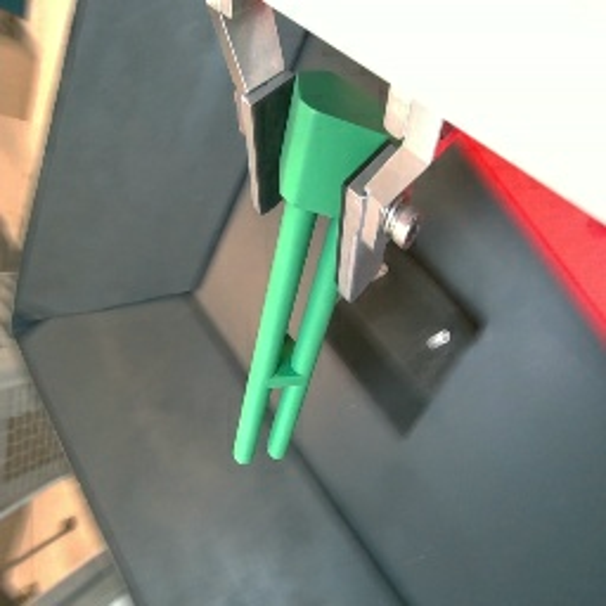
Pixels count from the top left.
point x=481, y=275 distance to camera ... 13 in
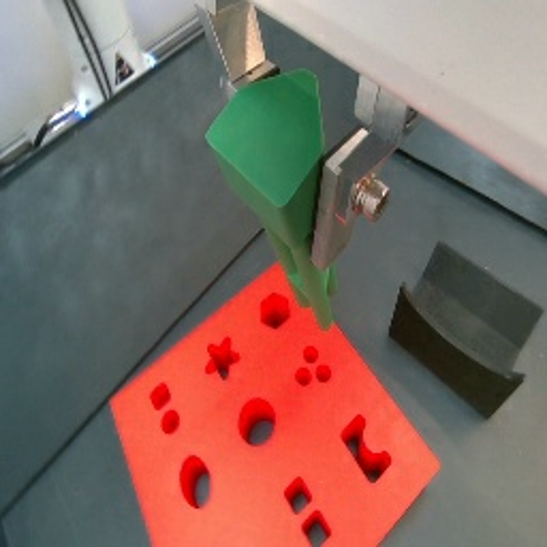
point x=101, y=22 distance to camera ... 19 in
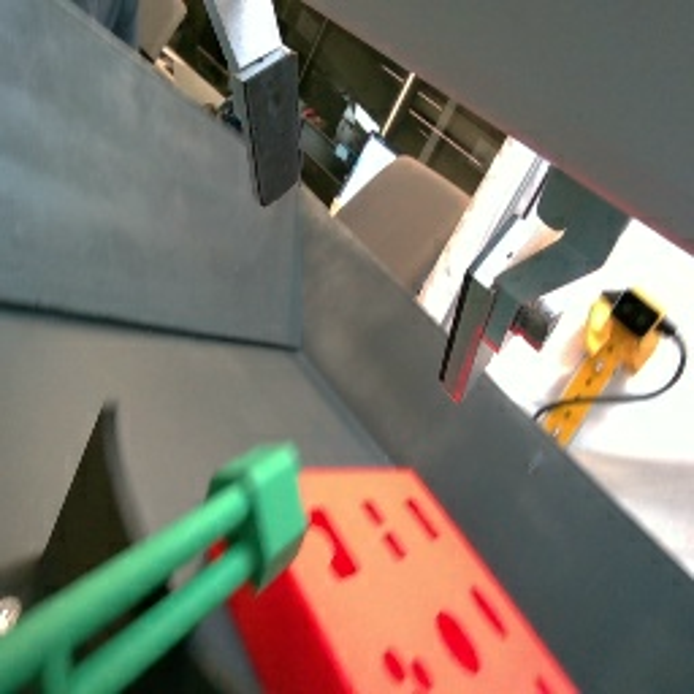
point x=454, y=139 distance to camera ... 168 in
